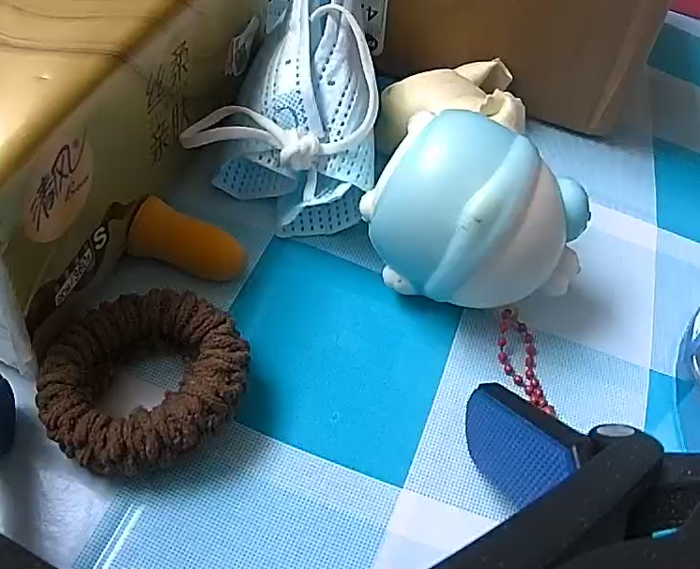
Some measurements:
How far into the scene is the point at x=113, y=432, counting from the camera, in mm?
129 mm

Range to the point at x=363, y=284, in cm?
18.0 cm

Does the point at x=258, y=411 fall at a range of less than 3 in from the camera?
no

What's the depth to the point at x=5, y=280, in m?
0.120 m

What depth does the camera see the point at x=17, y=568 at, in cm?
6.4 cm

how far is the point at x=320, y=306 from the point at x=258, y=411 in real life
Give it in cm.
3.3 cm

